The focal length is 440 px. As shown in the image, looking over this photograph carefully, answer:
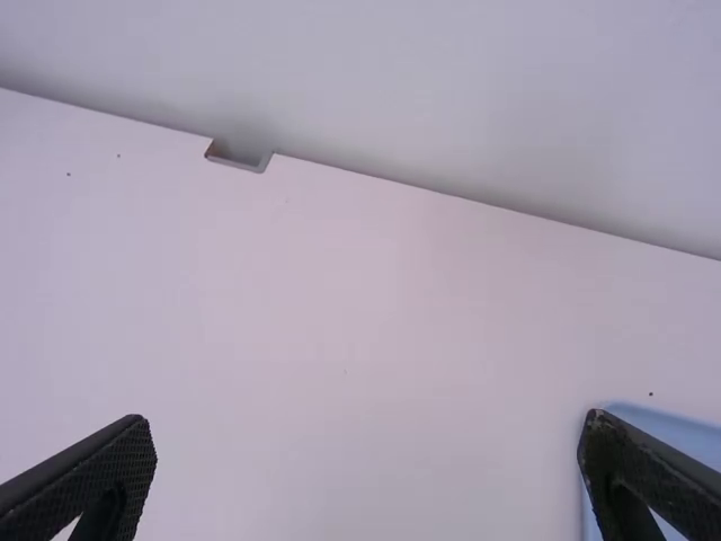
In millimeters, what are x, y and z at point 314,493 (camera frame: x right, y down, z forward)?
(-32, 147, 297)

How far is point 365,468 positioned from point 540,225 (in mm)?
288

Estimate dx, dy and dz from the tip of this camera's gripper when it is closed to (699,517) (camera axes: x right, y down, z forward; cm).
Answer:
(4.6, -0.1, -3.4)

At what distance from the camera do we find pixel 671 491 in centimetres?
6.6

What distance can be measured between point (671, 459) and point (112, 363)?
35.4 centimetres

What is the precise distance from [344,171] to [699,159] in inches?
12.58

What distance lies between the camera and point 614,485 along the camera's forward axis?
81mm

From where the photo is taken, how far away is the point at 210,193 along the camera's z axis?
1.391ft

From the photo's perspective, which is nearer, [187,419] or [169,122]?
[187,419]

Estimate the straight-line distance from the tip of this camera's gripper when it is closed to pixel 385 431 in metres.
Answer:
0.241

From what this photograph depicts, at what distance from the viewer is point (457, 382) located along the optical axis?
1.138 ft

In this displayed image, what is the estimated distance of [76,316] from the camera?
34.6 centimetres

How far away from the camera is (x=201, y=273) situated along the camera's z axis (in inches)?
14.82

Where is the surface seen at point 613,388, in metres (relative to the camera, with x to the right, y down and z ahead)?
(0.204, 0.091, 0.356)

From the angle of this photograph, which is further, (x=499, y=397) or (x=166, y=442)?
(x=499, y=397)

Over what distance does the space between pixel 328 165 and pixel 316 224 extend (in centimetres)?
10.3

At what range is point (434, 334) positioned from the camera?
1.204 ft

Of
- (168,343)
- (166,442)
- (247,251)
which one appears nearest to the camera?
(166,442)

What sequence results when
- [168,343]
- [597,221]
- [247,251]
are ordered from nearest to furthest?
[168,343] → [247,251] → [597,221]

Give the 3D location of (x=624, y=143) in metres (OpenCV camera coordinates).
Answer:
(0.230, -0.116, 0.383)

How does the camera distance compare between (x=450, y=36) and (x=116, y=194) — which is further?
(x=116, y=194)

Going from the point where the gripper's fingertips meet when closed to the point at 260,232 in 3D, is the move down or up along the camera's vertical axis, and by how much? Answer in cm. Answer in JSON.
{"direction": "up", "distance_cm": 7.4}

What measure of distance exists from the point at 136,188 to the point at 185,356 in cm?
18.4

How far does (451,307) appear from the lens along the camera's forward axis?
1.255 ft

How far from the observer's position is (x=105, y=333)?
1.118 feet

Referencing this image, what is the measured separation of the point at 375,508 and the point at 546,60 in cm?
35.5

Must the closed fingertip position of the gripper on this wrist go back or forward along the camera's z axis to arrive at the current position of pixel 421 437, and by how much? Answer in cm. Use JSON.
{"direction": "forward", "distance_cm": 22.7}
